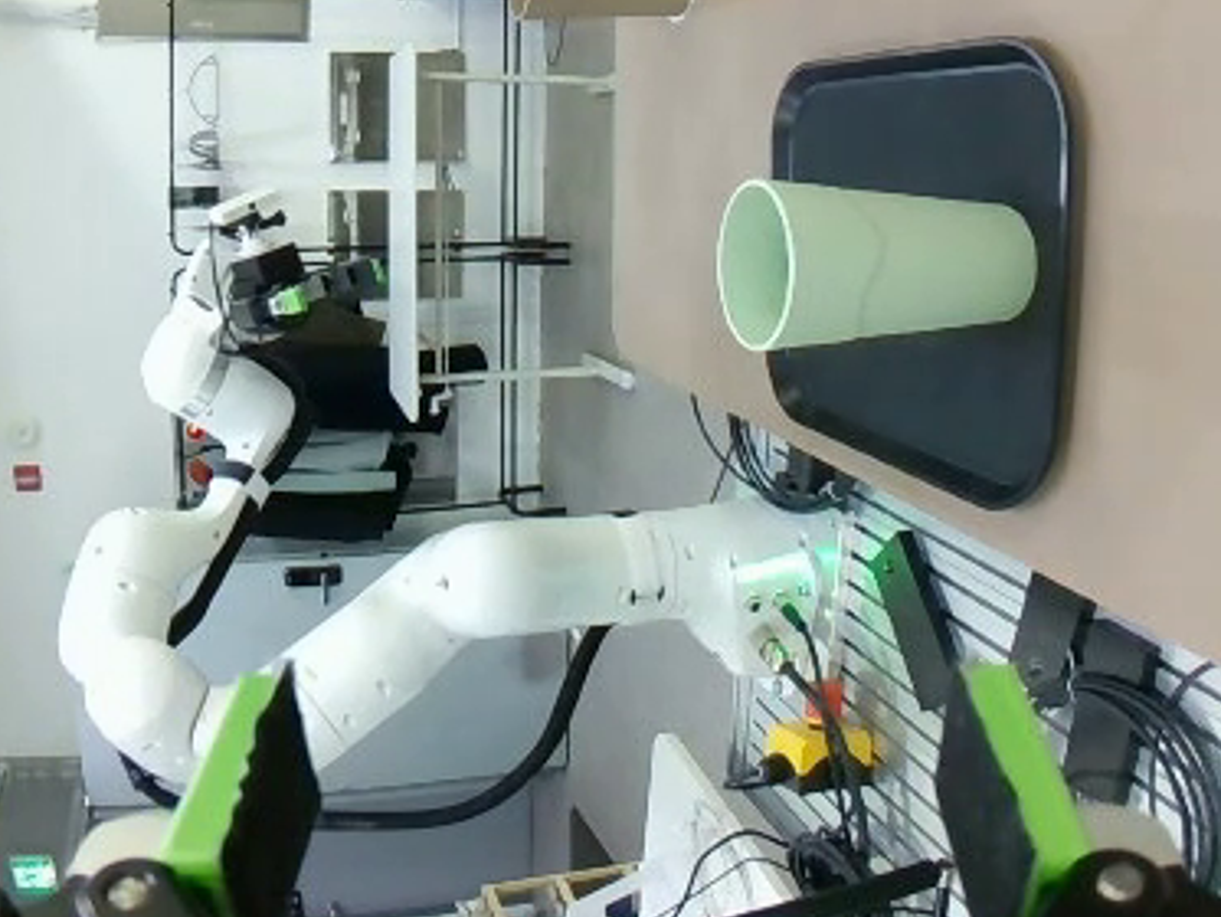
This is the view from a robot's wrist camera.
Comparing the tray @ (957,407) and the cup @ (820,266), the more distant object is the tray.
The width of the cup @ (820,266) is 7.2 centimetres.
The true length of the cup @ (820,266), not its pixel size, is 17.6 centimetres.
